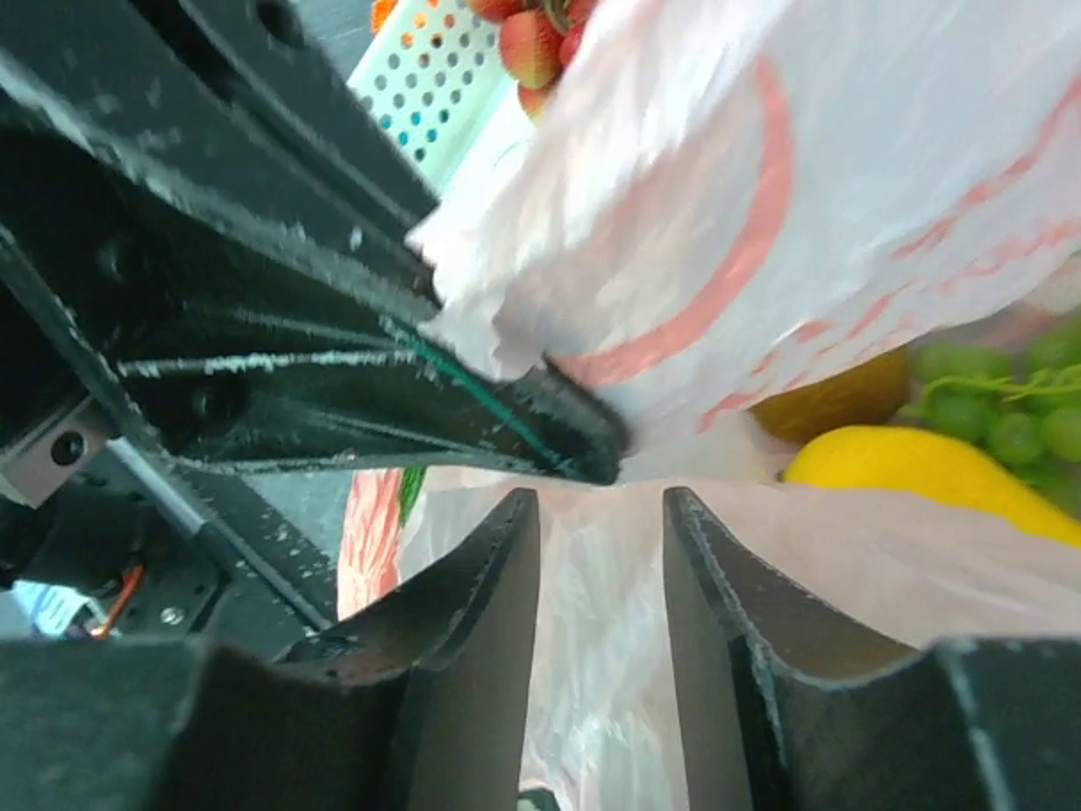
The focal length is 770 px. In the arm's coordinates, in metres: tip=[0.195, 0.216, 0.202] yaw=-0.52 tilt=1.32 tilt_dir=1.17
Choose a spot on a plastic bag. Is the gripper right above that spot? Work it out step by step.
Plastic bag: pixel (840, 164)
Where the gripper would land: (602, 503)
Gap right in the image ≈ 0.056 m
Gap up in the image ≈ 0.017 m
Image right, in the arm's axes = (cos(yaw), sin(yaw)) = (cos(-0.52), sin(-0.52)) = (0.868, -0.497)
Image up, in the arm's axes = (-sin(yaw), cos(yaw)) = (0.497, 0.868)
Move = gap right × image right + gap up × image up = 0.056 × (0.868, -0.497) + 0.017 × (0.497, 0.868) = (0.057, -0.013) m
Target = tip + move = (0.195, 0.216) + (0.057, -0.013) = (0.252, 0.203) m
Length of the move = √(0.057² + (-0.013)²) = 0.058 m
Lined up (within 0.02 m)? 0.058 ≥ 0.02, so no
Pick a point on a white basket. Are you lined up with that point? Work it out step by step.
White basket: pixel (431, 84)
Where the gripper would land: (602, 503)
Gap right in the image ≈ -0.178 m
Gap up in the image ≈ 0.321 m
Image right, in the arm's axes = (cos(yaw), sin(yaw)) = (cos(-0.52), sin(-0.52)) = (0.868, -0.497)
Image up, in the arm's axes = (-sin(yaw), cos(yaw)) = (0.497, 0.868)
Move = gap right × image right + gap up × image up = -0.178 × (0.868, -0.497) + 0.321 × (0.497, 0.868) = (0.005, 0.367) m
Target = tip + move = (0.195, 0.216) + (0.005, 0.367) = (0.200, 0.583) m
Length of the move = √(0.005² + 0.367²) = 0.367 m
Lined up (within 0.02 m)? 0.367 ≥ 0.02, so no
